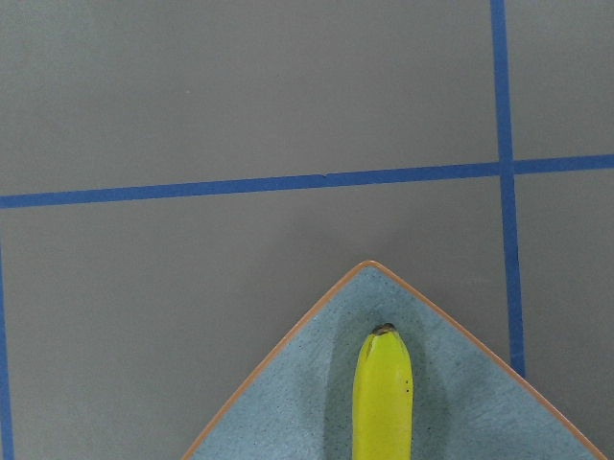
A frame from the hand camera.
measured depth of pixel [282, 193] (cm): 34
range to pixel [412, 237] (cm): 34
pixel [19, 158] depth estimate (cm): 36
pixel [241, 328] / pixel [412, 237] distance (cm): 15
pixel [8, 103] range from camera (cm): 36
